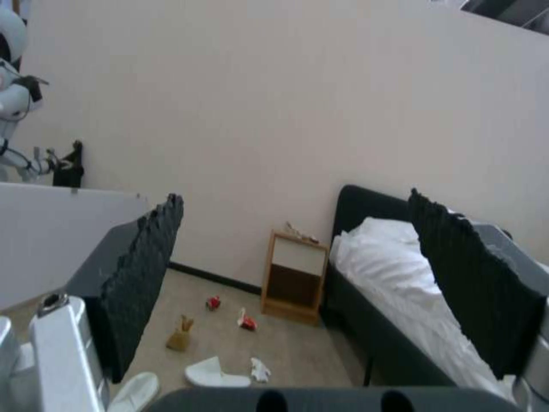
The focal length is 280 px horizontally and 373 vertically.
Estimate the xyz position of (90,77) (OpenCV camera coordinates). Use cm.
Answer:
(-154.3, -81.1, 229.1)

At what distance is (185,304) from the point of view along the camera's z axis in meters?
1.757

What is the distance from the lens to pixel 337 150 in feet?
7.661

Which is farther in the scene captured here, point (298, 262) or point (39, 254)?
point (298, 262)

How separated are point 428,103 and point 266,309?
184.4 centimetres

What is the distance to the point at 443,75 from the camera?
2318 millimetres

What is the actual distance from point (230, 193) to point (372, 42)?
4.928 feet

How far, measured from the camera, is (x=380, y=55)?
2.300 meters

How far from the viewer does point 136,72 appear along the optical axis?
7.522ft

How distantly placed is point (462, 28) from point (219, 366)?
265.3 centimetres

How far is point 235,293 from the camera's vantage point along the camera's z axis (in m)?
2.210

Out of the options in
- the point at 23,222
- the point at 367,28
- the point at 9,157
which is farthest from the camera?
the point at 367,28

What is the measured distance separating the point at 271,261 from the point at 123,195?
3.574ft

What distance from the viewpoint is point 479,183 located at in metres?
2.382

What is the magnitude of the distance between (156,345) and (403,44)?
7.938 feet

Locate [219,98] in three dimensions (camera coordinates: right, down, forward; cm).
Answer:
(-46.7, -67.8, 230.8)

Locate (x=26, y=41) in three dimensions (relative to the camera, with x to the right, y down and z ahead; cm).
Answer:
(-154.5, -77.2, 171.2)

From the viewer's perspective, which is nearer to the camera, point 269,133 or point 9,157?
point 9,157

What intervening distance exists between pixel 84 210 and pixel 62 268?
0.836 ft

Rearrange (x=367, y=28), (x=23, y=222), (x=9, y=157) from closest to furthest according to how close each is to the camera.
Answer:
(x=23, y=222) → (x=9, y=157) → (x=367, y=28)

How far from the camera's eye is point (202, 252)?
91.75 inches

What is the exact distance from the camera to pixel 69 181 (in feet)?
7.112

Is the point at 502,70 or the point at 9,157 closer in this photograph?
the point at 9,157
